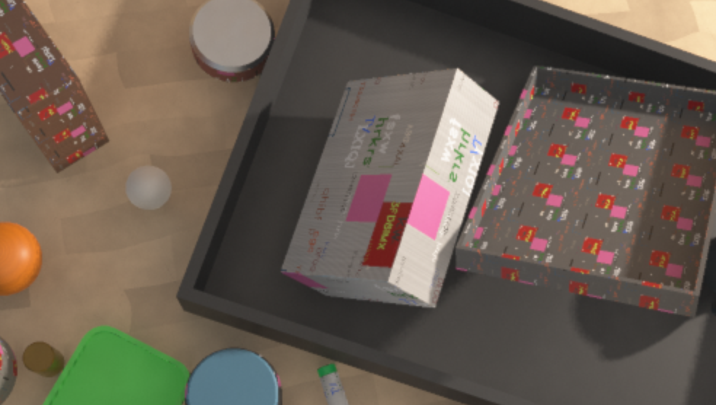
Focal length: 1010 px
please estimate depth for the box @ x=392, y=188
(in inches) 34.8
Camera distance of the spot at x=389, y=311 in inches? 39.2
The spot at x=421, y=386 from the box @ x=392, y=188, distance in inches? 8.1
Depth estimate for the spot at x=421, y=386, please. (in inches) 37.8
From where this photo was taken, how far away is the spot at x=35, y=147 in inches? 40.1
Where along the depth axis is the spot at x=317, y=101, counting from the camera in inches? 41.4
